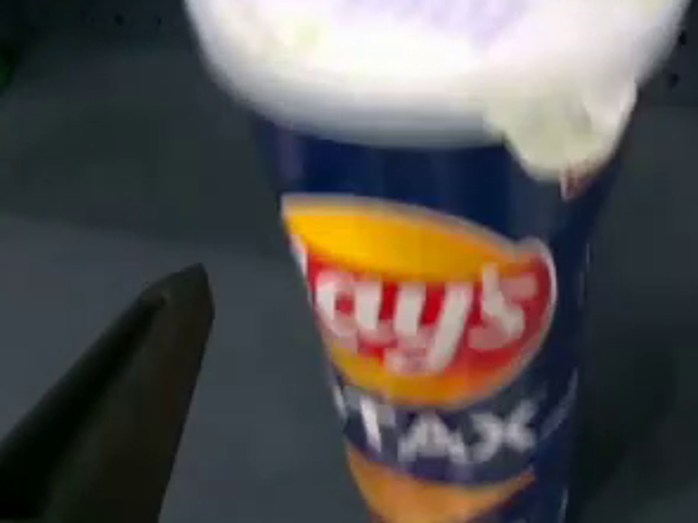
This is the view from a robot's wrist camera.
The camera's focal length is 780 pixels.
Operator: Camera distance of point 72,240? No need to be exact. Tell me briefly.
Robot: 0.38 metres.
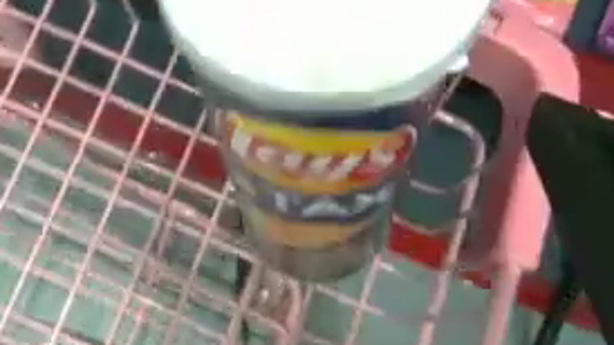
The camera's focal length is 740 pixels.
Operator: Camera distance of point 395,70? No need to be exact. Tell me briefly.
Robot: 0.15 metres.
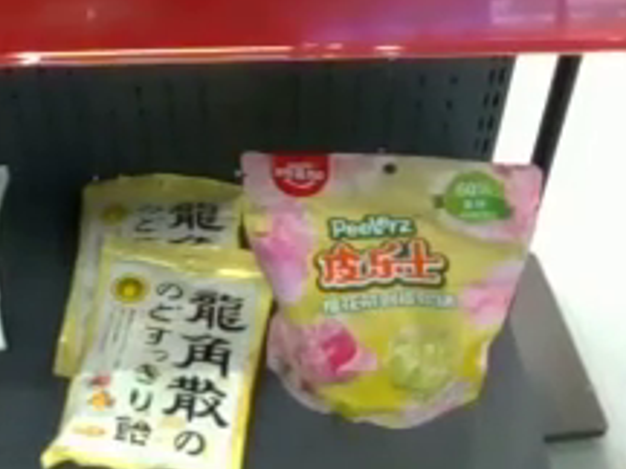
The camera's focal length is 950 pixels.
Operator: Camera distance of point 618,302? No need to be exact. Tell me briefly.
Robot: 1.41 metres.
